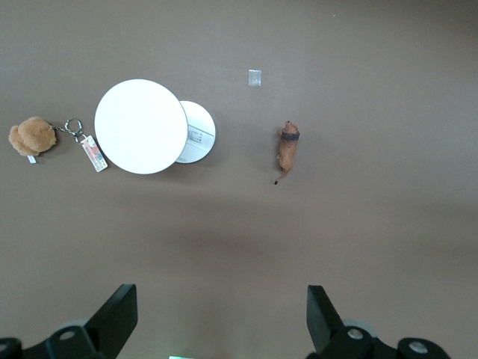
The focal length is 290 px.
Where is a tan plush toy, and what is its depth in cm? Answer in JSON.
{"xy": [32, 137], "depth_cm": 53.1}
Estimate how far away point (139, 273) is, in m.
0.63
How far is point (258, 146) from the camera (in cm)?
59.0
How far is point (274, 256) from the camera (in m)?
0.63
